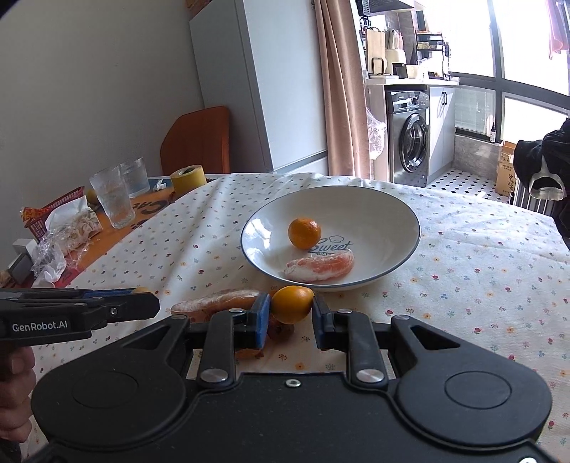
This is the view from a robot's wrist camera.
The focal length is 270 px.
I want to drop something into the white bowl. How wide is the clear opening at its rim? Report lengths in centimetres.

19.4 cm

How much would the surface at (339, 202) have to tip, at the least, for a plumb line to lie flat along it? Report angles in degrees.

54 deg

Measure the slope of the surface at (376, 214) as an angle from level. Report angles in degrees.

35 deg

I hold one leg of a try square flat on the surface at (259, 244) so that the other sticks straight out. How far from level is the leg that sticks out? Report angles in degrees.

45 deg

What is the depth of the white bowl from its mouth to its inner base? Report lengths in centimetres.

3.3 cm

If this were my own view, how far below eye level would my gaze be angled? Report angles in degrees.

32 deg

